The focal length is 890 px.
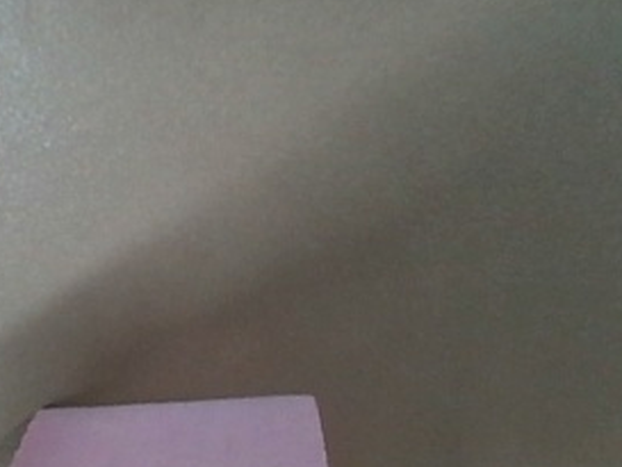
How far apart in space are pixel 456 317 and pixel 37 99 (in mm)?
99

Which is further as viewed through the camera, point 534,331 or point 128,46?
point 534,331

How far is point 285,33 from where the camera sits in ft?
0.584

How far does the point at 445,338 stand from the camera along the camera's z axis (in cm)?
19.7

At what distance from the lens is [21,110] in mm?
175

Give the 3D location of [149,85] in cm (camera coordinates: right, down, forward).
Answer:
(-3.2, -2.9, 17.7)

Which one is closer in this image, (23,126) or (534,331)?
(23,126)

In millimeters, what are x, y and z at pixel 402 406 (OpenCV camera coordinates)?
(20, 39, 200)

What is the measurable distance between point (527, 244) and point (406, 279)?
0.026m

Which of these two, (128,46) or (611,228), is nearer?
(128,46)

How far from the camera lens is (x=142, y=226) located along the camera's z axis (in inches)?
7.21

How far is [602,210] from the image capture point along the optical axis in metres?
0.194

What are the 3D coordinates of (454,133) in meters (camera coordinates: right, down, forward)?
(0.028, -0.020, 0.187)

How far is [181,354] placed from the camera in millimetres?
191

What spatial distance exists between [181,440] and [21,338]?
0.043 m

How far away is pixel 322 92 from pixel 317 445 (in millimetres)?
70

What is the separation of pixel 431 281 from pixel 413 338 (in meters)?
0.013

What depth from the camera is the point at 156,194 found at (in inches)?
7.17

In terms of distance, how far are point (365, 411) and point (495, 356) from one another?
1.21 inches

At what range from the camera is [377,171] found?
0.187 m

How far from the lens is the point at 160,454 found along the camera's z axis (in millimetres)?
169
